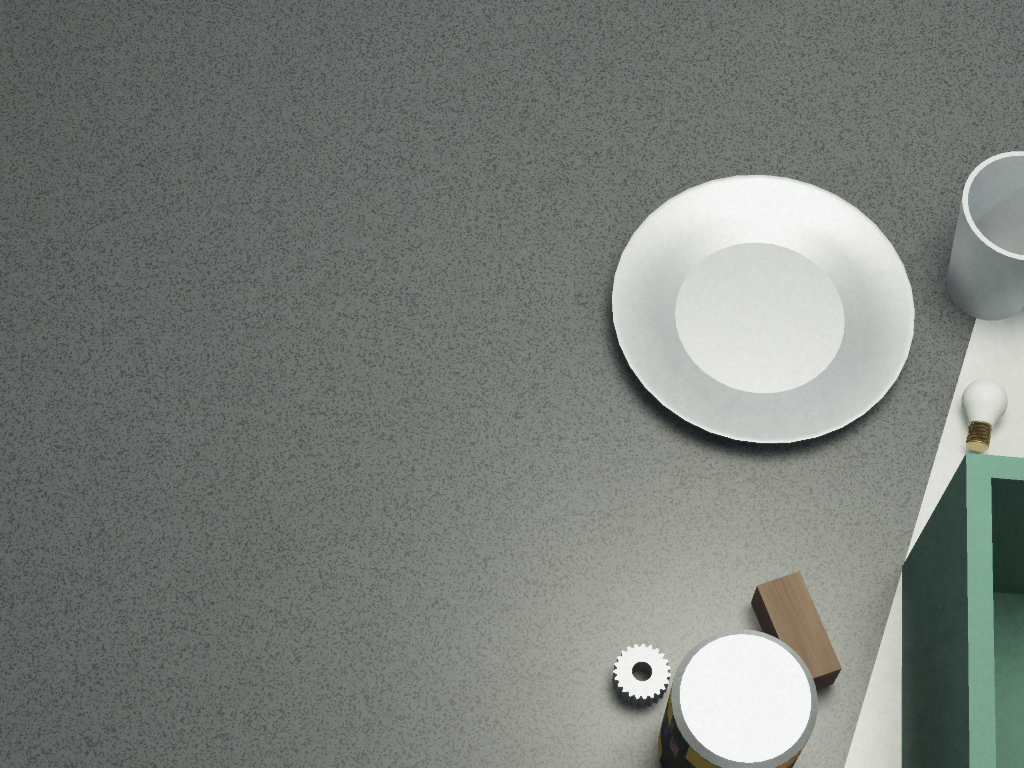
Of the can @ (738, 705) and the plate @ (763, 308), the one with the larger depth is the plate.
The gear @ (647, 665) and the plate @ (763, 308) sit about 10 inches from each other.
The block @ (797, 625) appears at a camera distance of 40 inches.
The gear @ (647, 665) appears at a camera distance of 41 inches.
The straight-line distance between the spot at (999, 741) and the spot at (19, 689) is 22 inches.
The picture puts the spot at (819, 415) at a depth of 43 inches.
